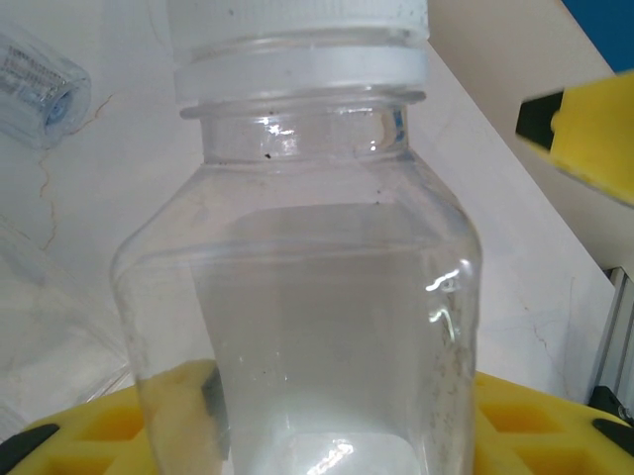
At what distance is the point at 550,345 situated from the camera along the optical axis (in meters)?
0.415

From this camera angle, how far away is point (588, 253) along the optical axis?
571 mm

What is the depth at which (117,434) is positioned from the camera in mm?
67

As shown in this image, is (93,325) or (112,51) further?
(112,51)

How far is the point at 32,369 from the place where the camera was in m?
0.202

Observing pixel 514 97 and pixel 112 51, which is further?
pixel 514 97

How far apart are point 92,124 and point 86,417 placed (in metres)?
0.250

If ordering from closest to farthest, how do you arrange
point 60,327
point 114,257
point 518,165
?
point 60,327 → point 114,257 → point 518,165

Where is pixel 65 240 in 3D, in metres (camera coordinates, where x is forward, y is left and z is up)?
(0.230, 0.150, -0.002)

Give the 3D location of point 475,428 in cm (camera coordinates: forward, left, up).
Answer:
(6.3, -2.6, -3.1)

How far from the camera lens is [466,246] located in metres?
0.401

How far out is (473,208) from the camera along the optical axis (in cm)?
43.1

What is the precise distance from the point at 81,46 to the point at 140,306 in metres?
0.196

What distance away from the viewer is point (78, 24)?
28.2 centimetres

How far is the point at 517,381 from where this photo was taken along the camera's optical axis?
372mm

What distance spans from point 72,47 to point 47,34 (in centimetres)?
1.6

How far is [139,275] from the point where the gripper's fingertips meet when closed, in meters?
0.176

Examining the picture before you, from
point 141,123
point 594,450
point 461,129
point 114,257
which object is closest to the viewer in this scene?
point 594,450

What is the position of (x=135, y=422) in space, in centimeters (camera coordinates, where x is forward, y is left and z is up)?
(7.3, 3.4, -3.5)

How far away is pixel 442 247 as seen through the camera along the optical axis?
15.00 inches

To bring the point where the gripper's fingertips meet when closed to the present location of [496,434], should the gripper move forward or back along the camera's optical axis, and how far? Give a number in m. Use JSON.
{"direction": "back", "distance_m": 0.034}

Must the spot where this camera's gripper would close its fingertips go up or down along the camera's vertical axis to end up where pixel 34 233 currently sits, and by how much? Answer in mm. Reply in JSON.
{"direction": "up", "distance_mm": 37}

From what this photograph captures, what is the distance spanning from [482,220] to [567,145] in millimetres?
293

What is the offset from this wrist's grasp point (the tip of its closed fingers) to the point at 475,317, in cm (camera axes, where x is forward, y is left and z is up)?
(27.9, -15.1, -4.2)

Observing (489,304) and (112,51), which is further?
(489,304)

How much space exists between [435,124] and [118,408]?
45.0 centimetres

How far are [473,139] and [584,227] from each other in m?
0.234
